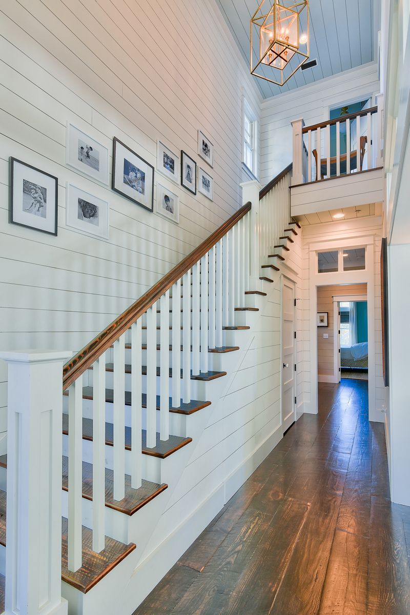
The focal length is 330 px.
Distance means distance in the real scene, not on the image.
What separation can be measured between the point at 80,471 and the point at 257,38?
6378 millimetres

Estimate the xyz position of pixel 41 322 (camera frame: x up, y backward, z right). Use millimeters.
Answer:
(-99, -2195, -1086)

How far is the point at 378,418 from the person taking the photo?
484 cm

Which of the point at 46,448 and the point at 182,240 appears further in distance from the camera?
the point at 182,240

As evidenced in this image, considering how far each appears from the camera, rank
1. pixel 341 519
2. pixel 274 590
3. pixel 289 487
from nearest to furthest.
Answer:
1. pixel 274 590
2. pixel 341 519
3. pixel 289 487

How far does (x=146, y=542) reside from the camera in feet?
5.47

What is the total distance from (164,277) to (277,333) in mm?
2260

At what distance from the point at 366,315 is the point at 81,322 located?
12053mm

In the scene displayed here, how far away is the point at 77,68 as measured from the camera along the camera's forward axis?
2.43m

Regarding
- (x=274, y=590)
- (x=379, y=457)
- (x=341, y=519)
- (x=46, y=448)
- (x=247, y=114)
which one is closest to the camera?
(x=46, y=448)

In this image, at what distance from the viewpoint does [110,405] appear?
7.36ft

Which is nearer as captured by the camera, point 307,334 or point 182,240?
point 182,240

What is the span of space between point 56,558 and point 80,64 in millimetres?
3017

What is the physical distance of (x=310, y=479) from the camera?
9.87 ft

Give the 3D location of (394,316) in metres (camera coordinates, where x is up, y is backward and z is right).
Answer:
(-0.08, -2.73, 1.57)

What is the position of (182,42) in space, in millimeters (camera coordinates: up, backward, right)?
(3025, -3785, -261)

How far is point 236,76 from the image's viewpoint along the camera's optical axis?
17.5 ft

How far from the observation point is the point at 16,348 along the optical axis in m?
2.04

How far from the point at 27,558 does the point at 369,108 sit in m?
5.26

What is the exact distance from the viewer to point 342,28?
4984 mm

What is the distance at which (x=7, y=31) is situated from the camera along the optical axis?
196cm

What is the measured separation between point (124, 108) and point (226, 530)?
3395 millimetres

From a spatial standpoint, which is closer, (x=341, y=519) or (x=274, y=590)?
(x=274, y=590)
